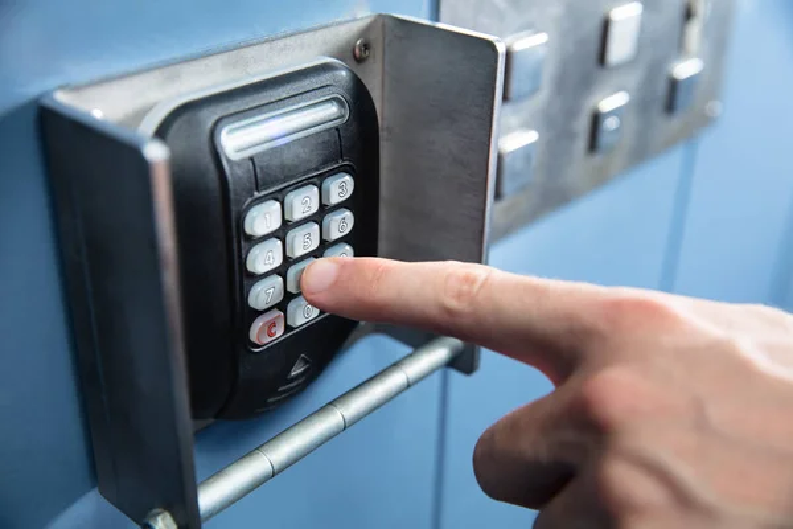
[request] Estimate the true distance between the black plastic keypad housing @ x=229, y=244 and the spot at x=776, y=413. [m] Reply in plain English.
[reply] 0.184 m or so.
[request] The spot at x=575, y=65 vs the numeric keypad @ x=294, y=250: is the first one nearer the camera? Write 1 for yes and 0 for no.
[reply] 0
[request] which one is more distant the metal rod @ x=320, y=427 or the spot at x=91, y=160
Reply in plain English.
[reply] It's the metal rod @ x=320, y=427.
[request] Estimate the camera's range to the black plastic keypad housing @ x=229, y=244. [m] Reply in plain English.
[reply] The camera is 0.451 m from the black plastic keypad housing @ x=229, y=244.
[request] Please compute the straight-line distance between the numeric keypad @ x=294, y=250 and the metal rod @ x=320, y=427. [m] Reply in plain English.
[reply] Somewhere around 0.065 m.
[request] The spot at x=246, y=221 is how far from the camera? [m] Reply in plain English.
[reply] Approximately 0.451 m.
